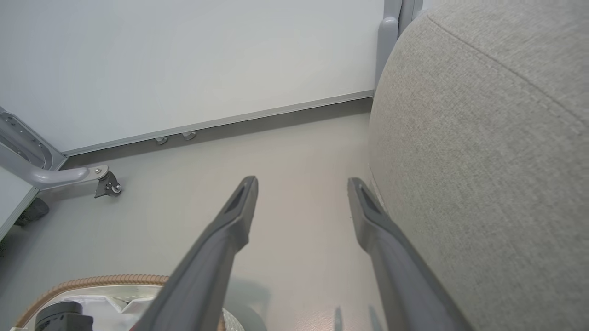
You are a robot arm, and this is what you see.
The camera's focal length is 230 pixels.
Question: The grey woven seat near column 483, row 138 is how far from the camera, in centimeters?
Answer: 13.2 cm.

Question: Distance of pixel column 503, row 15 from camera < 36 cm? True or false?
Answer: True.

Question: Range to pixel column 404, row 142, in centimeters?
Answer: 20.9 cm.

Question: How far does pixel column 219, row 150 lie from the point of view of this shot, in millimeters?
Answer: 640 mm.

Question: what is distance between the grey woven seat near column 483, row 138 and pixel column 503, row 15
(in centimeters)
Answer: 9.7 cm.

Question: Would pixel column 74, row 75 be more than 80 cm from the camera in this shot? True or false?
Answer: False.

